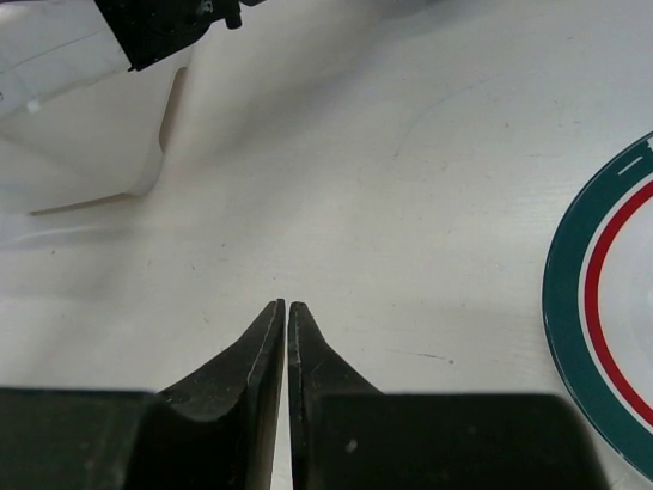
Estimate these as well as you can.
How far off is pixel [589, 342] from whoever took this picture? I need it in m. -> Approximately 0.231m.
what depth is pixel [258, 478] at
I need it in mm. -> It's roughly 70mm from the lens.
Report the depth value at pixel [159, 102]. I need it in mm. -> 505mm.
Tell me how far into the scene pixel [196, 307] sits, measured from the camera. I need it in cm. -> It's about 40.2cm away.
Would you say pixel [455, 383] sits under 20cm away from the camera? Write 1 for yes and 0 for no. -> 0
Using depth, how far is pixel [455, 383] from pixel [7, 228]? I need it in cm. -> Looks like 68.5cm.
